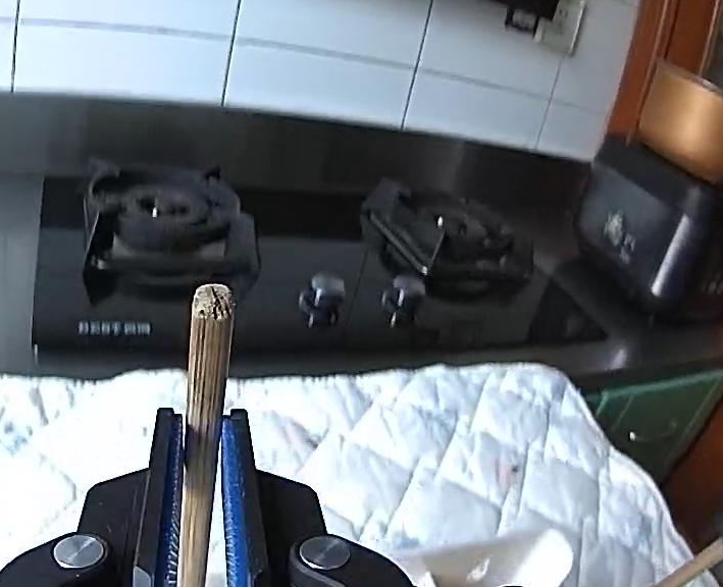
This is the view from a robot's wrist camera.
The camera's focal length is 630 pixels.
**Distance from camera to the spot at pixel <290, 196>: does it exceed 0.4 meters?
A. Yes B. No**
A. Yes

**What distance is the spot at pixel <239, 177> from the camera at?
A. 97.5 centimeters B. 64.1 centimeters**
A. 97.5 centimeters

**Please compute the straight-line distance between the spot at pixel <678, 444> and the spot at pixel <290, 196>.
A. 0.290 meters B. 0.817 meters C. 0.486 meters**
B. 0.817 meters

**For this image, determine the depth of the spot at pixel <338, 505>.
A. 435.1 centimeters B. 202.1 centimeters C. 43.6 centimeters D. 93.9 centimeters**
C. 43.6 centimeters

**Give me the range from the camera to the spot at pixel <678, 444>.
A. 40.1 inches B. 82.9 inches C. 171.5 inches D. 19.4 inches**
A. 40.1 inches

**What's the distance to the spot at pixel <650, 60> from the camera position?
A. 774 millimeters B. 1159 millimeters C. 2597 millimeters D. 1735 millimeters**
B. 1159 millimeters

